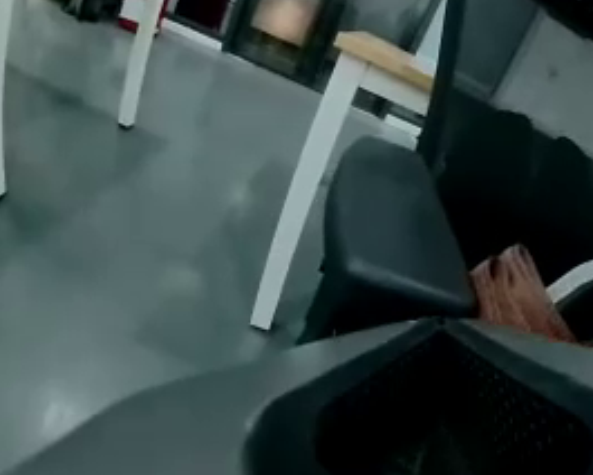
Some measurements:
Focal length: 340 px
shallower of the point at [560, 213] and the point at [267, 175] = point at [560, 213]
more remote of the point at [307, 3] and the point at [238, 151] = point at [307, 3]
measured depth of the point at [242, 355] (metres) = 0.88
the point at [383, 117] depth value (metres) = 2.95
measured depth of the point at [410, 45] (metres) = 2.61
